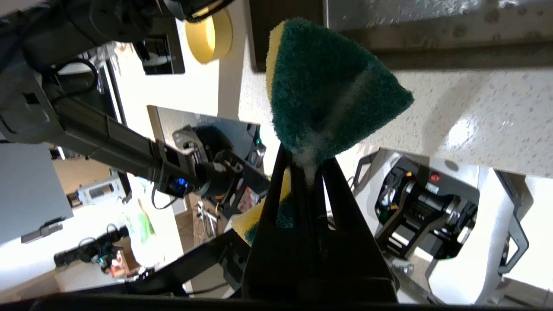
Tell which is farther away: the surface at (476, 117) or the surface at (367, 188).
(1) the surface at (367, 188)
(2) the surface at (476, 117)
1
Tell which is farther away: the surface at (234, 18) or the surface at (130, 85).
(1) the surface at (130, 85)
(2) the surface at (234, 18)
1
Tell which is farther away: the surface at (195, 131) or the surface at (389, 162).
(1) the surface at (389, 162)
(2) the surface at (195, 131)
2
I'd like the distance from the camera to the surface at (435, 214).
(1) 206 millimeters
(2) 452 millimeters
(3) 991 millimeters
3
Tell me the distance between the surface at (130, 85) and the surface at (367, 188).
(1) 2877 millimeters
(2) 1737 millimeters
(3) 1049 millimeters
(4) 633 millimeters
3
